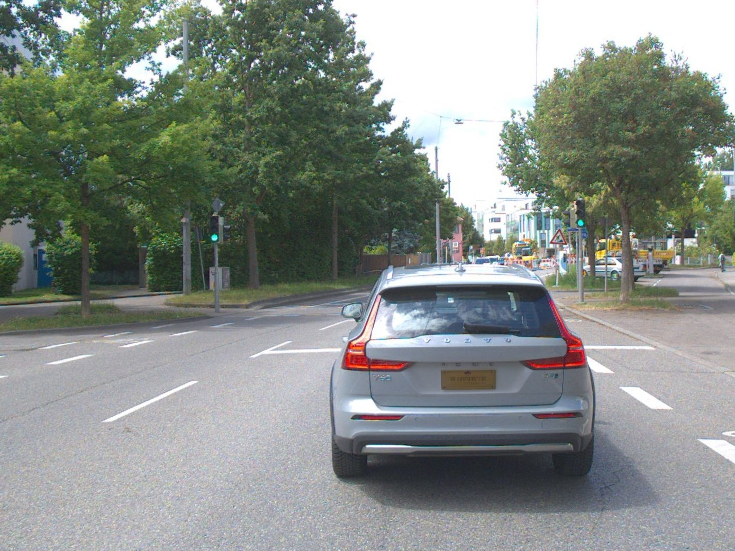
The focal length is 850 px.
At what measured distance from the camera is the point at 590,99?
22.4 metres

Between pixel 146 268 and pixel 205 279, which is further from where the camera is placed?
pixel 146 268

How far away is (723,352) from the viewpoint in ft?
44.8

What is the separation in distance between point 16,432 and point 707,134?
62.5 ft

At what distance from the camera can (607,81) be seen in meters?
22.5

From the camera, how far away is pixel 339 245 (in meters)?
60.1

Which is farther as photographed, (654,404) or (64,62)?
(64,62)

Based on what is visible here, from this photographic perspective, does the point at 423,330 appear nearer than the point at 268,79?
Yes

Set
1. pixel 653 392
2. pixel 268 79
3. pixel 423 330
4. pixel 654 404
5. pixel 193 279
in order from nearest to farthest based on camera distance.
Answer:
pixel 423 330, pixel 654 404, pixel 653 392, pixel 268 79, pixel 193 279

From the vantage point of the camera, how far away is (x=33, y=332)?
2236 cm

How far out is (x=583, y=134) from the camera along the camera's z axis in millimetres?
23040

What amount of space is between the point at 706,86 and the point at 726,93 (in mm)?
677

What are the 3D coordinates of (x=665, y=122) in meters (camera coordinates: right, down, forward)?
(7.78, -3.80, 21.87)

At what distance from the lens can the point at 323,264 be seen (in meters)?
57.3

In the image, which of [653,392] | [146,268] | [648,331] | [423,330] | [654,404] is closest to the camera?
[423,330]

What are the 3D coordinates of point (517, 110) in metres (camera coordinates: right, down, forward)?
(7.18, -7.54, 40.65)

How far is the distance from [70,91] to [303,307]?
43.2 ft

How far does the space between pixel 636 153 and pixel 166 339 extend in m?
12.7

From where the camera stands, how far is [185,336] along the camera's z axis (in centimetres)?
2062

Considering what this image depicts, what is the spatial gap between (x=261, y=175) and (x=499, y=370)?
27.9m

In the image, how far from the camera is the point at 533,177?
38703 millimetres

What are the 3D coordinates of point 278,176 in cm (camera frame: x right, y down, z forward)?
(-360, -382, 3472)

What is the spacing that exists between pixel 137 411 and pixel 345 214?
44.0m
